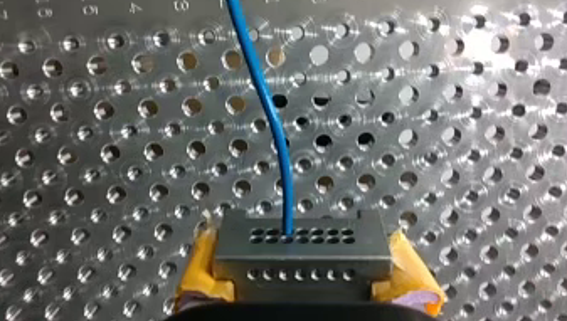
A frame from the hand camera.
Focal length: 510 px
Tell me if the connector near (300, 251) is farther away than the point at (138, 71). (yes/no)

no

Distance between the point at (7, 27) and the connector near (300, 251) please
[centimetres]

That's roughly 18.2 cm.

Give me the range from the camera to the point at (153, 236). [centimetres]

About 25.0 cm from the camera.

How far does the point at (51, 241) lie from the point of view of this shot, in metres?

Looks like 0.251 m.

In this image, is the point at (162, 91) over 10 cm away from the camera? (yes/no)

yes

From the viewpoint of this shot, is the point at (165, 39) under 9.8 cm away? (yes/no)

no

